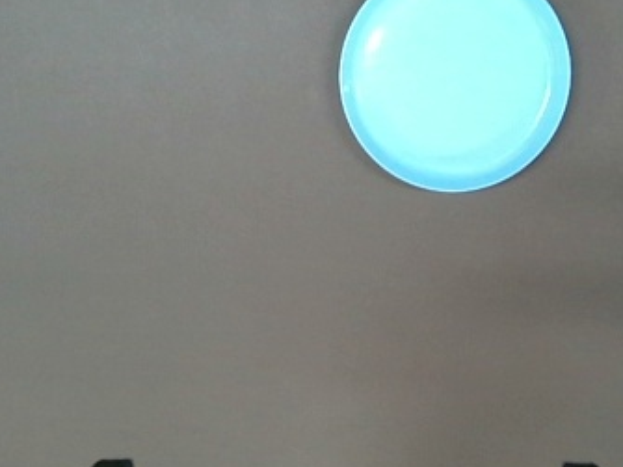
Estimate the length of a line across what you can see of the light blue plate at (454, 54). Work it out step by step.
True size ≈ 18.5 cm
Opposite edges: (341, 74), (569, 74)
Size in the image = 569 - 341 = 228 px
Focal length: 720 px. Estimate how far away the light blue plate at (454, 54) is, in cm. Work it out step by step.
Depth = focal length · true size / size in the image = 720 · 18.5 / 228 = 58.4 cm
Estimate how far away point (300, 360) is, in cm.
65.4
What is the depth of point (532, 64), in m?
0.587
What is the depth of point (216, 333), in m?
0.653
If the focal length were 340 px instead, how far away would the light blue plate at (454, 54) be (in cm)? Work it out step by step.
Depth = focal length · true size / size in the image = 340 · 18.5 / 228 = 27.6 cm
